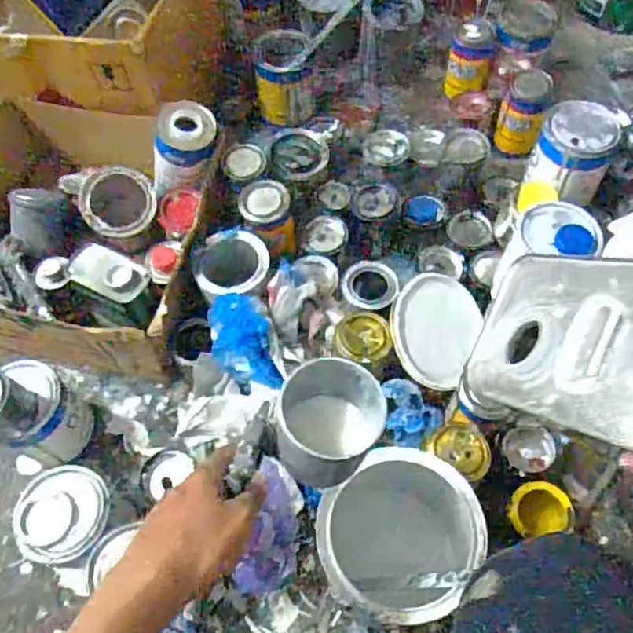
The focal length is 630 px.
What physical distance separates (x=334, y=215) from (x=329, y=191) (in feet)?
0.132

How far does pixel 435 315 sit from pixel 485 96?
1.477 ft

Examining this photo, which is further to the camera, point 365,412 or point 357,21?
point 357,21

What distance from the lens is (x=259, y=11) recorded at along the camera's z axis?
3.428ft

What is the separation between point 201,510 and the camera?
415 millimetres

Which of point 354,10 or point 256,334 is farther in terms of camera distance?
point 354,10

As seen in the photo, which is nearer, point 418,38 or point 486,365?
point 486,365

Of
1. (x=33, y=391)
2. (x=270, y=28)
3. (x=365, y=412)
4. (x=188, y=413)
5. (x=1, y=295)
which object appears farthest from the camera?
(x=270, y=28)

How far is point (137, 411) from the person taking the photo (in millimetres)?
886

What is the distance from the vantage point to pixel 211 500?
425 millimetres

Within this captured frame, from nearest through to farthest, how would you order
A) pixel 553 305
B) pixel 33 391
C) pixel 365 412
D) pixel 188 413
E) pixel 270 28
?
pixel 553 305 → pixel 365 412 → pixel 33 391 → pixel 188 413 → pixel 270 28

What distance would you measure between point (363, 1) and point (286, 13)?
0.430ft

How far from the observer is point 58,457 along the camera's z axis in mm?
853

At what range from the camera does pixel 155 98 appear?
90.4 cm

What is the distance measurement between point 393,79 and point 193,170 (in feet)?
1.393

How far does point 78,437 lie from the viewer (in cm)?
88.5

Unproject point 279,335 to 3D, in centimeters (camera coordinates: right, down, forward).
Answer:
(-4.6, 2.4, 78.0)

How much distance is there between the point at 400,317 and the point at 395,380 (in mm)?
82

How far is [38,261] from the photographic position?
2.847ft

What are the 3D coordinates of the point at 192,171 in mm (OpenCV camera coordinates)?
(-176, -204, 882)

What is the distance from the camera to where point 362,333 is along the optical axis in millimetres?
781

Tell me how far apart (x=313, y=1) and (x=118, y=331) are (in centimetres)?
70.2

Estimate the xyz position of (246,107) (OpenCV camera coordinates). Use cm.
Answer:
(-11.8, -35.6, 106.3)
